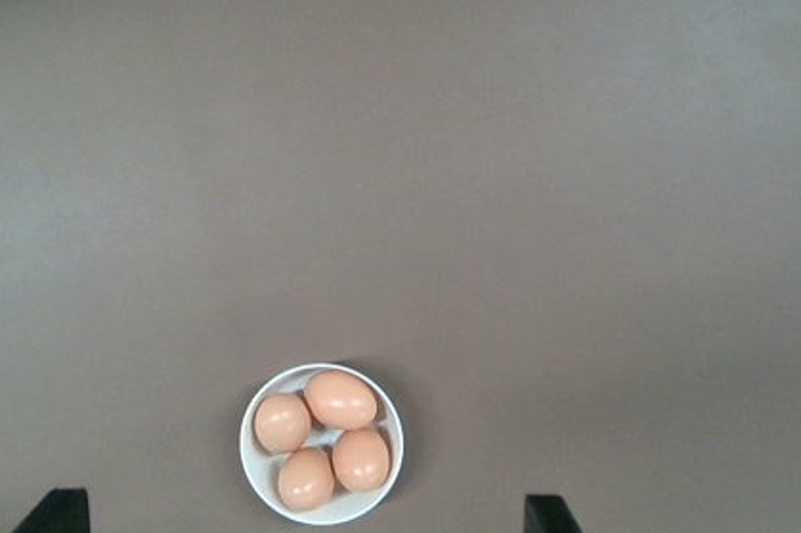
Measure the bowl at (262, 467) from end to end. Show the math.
Actual span ≈ 12.1 cm
Edge pixels: (239, 444), (402, 444)
Apparent span = 402 - 239 = 163 px
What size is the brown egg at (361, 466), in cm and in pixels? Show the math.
Actual span ≈ 4.3 cm
Edge pixels: (361, 430), (361, 491)
Apparent span = 491 - 430 = 61 px
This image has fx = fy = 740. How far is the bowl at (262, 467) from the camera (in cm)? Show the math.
Depth = focal length × actual span / apparent span = 740 × 12.1 / 163 = 54.9 cm
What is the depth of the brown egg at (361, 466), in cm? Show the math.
Depth = focal length × actual span / apparent span = 740 × 4.3 / 61 = 52.2 cm
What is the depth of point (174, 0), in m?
0.581
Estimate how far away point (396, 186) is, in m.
0.582
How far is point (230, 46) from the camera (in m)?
0.581
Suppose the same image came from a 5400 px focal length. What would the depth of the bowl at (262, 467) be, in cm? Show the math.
Depth = focal length × actual span / apparent span = 5400 × 12.1 / 163 = 400.9 cm
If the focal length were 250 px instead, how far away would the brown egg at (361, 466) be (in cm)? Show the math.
Depth = focal length × actual span / apparent span = 250 × 4.3 / 61 = 17.6 cm
